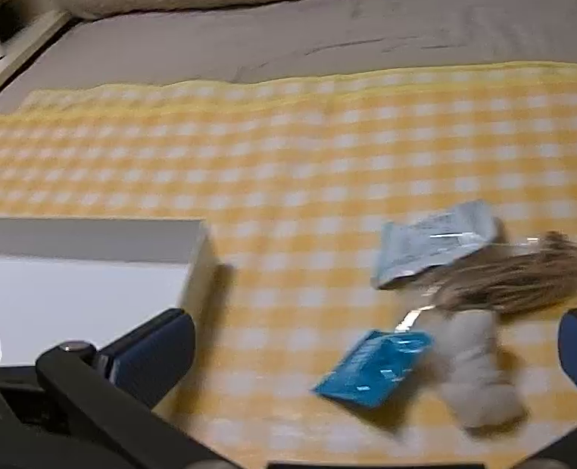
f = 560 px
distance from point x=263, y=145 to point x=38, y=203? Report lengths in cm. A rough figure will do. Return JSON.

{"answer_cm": 27}

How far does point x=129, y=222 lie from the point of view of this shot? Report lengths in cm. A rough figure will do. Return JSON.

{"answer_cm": 47}

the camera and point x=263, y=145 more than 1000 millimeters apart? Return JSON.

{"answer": false}

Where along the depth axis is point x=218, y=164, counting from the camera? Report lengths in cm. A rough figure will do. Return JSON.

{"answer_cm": 58}

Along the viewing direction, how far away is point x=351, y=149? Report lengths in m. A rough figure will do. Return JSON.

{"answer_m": 0.54}

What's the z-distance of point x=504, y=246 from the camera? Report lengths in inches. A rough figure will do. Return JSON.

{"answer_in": 15}

